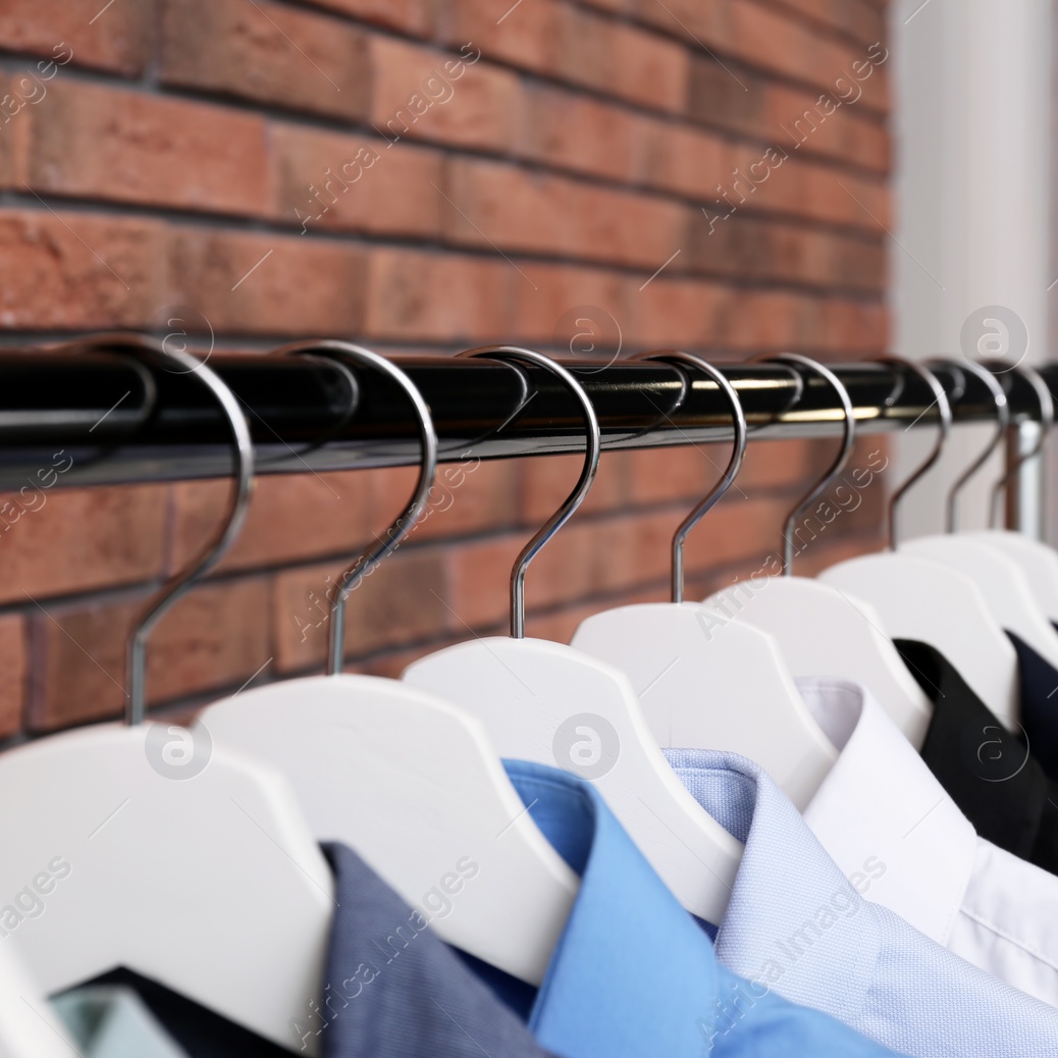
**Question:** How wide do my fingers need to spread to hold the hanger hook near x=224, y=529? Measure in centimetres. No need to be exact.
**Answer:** That'd be about 6 centimetres.

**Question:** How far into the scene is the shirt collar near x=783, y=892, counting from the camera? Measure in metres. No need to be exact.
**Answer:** I'd estimate 0.59 metres.

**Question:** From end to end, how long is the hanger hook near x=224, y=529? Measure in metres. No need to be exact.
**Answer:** 0.09 metres, roughly.

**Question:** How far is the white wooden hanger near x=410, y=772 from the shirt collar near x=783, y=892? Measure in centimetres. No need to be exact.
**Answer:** That's roughly 11 centimetres.

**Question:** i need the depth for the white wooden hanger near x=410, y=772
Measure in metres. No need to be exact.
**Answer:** Around 0.56 metres.

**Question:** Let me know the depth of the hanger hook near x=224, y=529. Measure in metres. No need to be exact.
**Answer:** Close to 0.52 metres.

